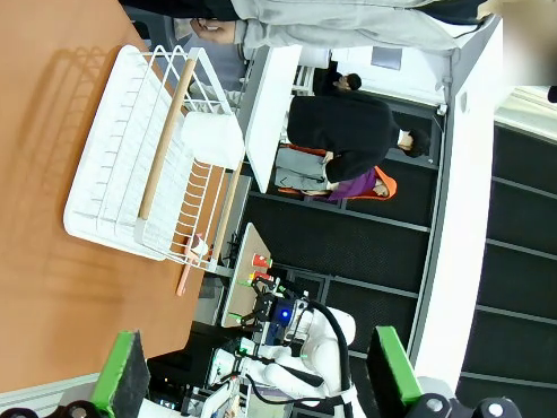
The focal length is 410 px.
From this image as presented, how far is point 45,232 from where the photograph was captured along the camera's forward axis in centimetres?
49.5

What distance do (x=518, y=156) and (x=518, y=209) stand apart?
0.674 m

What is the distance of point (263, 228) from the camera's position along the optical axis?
4651 millimetres

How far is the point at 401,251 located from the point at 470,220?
2.835 feet

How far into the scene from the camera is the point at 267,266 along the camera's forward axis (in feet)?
8.699

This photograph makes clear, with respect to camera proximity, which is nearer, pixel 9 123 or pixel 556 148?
pixel 9 123

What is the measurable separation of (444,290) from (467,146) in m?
1.709

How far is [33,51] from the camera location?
39.4 centimetres

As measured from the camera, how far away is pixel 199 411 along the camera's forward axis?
6.862ft

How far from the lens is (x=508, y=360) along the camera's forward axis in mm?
3839

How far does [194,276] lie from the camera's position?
1228mm

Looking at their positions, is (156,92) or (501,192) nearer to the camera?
(156,92)

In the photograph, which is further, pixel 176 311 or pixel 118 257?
pixel 176 311

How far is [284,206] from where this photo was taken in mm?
4686

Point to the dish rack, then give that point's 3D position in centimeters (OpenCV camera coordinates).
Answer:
[157, 164], at (-19.7, -7.4, 65.0)

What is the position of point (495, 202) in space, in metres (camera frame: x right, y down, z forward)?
(2.512, -0.091, 4.293)

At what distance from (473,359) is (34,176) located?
14.910 ft

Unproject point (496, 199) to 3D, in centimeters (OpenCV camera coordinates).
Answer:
(253.3, -13.0, 430.1)
